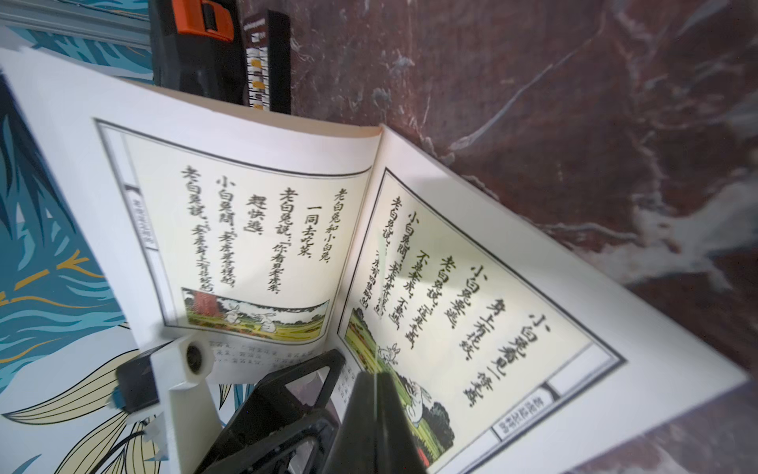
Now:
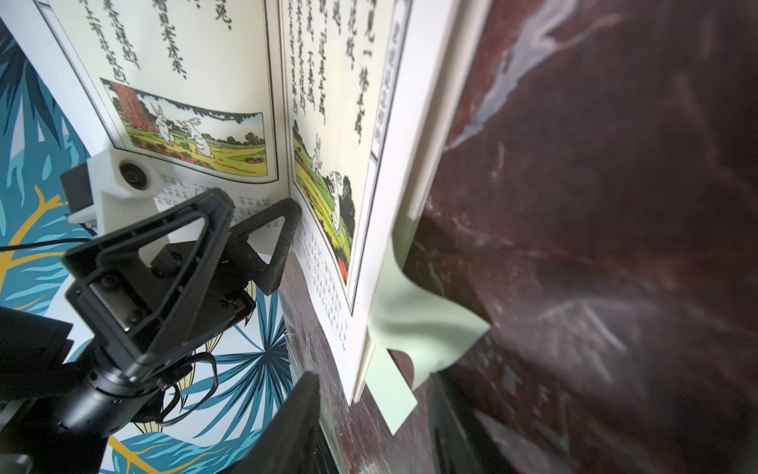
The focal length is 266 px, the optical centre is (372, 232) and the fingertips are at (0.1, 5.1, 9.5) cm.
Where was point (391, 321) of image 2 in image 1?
out of view
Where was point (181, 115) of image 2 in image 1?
[257, 311]
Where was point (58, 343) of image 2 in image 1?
out of view
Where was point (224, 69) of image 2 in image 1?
[312, 284]
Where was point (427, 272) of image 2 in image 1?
out of view
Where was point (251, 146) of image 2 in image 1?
[313, 322]
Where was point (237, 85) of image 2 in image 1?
[318, 291]
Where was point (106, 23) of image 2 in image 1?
[216, 265]
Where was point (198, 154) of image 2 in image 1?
[261, 331]
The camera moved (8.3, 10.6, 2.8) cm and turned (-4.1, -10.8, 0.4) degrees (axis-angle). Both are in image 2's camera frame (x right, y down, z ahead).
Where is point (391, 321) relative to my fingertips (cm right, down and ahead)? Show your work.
Match in image 1: out of view, so can't triangulate
Estimated depth ≈ 11.3 cm
Right of the camera ≈ 0.8 cm
Down from the camera ≈ 3.5 cm
Offset = (right, down, depth) − fingertips = (0.8, 3.5, 11.3) − (0.1, 5.1, 9.5) = (0.7, -1.6, 1.8) cm
Would closing now pinch that exact spot? no
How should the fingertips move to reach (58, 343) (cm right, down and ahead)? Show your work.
Match in image 1: out of view, so can't triangulate
Estimated depth ≈ 17.2 cm
Right of the camera ≈ -20.4 cm
Down from the camera ≈ 6.7 cm
Offset = (right, down, depth) − fingertips = (-20.4, 6.7, 17.2) − (0.1, 5.1, 9.5) = (-20.5, 1.6, 7.7) cm
Would closing now pinch that exact spot? no
